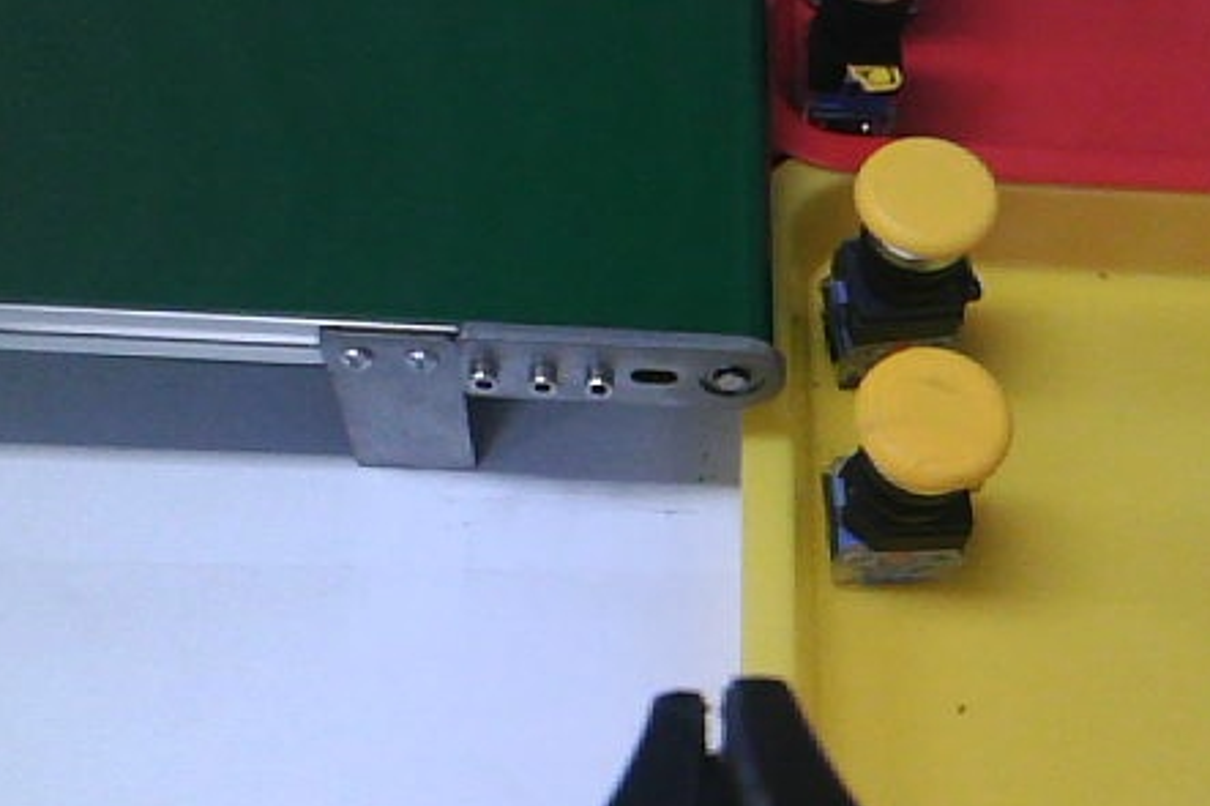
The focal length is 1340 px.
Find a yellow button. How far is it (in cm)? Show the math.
Pixel: (930, 413)
Endpoints: (856, 420), (1009, 420)
Span in pixels = 1009 − 856 = 153 px
Actual span ≈ 3.6 cm
Depth = focal length × actual span ÷ span in pixels = 1340 × 3.6 ÷ 153 = 31.5 cm
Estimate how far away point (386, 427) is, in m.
0.365
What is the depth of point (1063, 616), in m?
0.374
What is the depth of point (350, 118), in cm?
35.6
